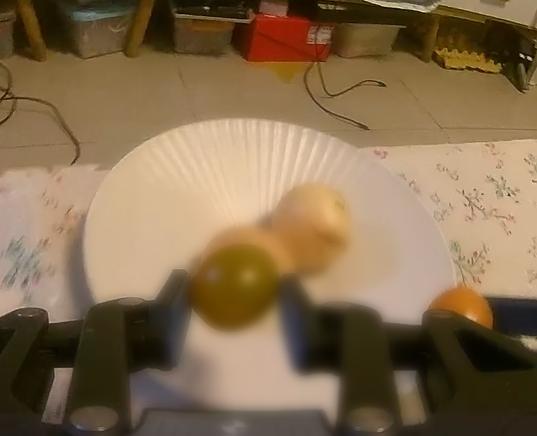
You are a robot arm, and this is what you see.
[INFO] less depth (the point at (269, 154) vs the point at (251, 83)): The point at (269, 154).
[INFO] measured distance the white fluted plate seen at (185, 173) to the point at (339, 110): 31.9 inches.
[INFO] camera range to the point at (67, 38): 39.4 inches.
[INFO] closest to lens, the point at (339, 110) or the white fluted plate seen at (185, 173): The white fluted plate seen at (185, 173).
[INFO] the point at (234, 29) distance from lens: 44.3 inches.
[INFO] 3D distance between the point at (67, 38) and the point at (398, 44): 39.0 inches.
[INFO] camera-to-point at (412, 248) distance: 11.2 inches.
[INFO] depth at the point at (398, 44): 54.3 inches.
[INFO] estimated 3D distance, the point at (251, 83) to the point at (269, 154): 30.9 inches.
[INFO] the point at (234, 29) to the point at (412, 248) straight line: 39.2 inches.
